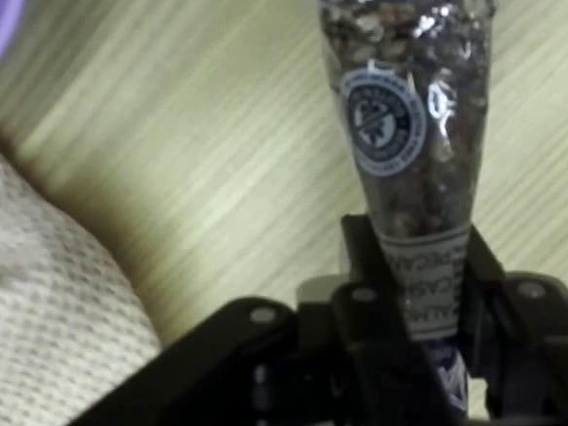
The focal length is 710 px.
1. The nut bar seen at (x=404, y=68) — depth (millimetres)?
I'd say 133 millimetres.
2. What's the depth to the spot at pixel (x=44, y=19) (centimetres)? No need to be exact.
Close to 21 centimetres.
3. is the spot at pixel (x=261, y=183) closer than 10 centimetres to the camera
No
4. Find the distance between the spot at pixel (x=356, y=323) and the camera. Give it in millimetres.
Around 116 millimetres.
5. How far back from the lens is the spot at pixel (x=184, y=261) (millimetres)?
The camera is 245 millimetres from the spot at pixel (x=184, y=261).
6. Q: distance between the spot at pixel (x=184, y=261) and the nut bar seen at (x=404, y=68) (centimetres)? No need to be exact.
The distance is about 13 centimetres.
